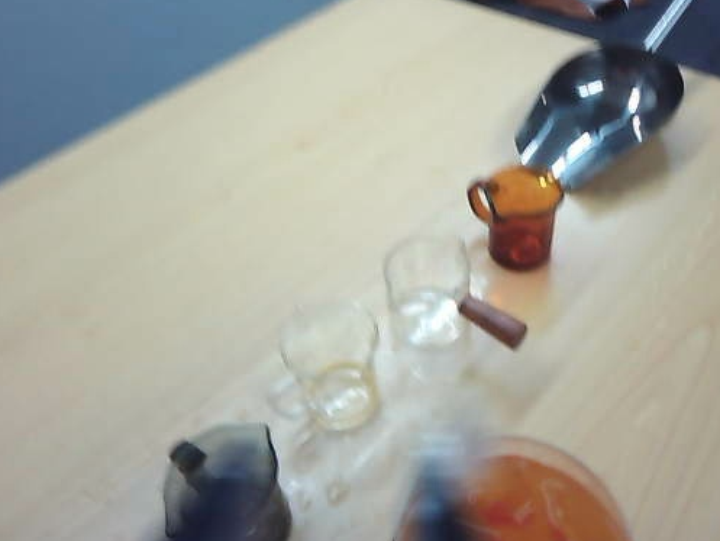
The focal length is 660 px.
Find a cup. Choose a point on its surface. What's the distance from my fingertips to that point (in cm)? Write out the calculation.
Where the fingertips would meet: at (333, 465), depth ≈ 9.5 cm
Cup: at (516, 200), depth ≈ 49.9 cm
Forward = object depth - fingertip depth = 49.9 - 9.5 = 40.4 cm
Right of the fingertips ≈ 10.0 cm
Down from the fingertips ≈ -3.9 cm
Straight-line distance = √(forward² + right² + down²) = √(40.4² + 10.0² + (-3.9)²) = 41.8 cm
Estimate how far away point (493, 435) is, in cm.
41.4
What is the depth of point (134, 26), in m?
1.850
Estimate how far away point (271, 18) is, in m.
2.241
